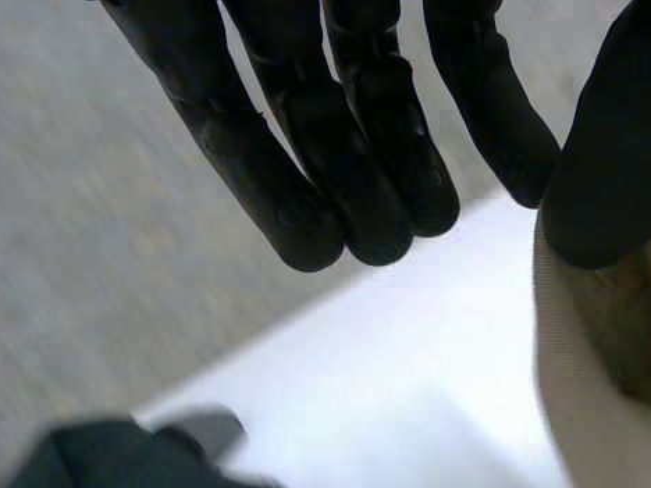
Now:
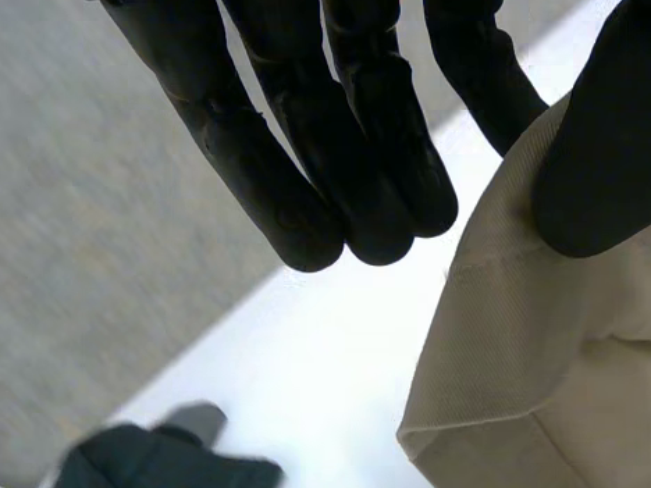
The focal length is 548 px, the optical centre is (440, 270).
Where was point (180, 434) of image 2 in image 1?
[182, 440]
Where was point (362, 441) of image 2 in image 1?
[417, 482]
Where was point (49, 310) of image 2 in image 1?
[82, 279]
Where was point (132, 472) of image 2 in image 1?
[109, 474]
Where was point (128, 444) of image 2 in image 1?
[116, 441]
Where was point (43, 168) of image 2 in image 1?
[113, 119]
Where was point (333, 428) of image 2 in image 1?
[377, 460]
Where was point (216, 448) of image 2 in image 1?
[221, 465]
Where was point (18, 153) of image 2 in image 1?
[92, 98]
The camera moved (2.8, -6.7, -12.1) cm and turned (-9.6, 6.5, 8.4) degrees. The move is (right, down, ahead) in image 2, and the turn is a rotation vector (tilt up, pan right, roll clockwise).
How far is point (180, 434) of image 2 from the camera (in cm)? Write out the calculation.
Match in image 1: (182, 440)
Lens distortion: small
With the camera's turn undone = (182, 440) rotated by (9.6, -6.5, -8.4) degrees = (137, 391)
Shift in x = 137 − 180 = -43 px
Pixels from centre = 137 − 440 = -303 px
Depth = (focal length × move right − pixels from centre × move ahead) ÷ shift = (548 × 2.8 − (-303) × (-12.1)) ÷ (-43) = (1534.4 − 3666.3) ÷ (-43) = -2131.9 ÷ (-43) = 49.6 cm
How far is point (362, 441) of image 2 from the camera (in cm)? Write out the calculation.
Match in image 1: (417, 482)
Lens distortion: small
With the camera's turn undone = (417, 482) rotated by (9.6, -6.5, -8.4) degrees = (380, 389)
Shift in y = 389 − 441 = -52 px
Pixels from centre = 389 − 270 = 119 px
Depth = (focal length × move down − pixels from centre × move ahead) ÷ shift = (548 × (-6.7) − 119 × (-12.1)) ÷ (-52) = (-3671.6 − (-1439.9)) ÷ (-52) = -2231.7 ÷ (-52) = 42.9 cm
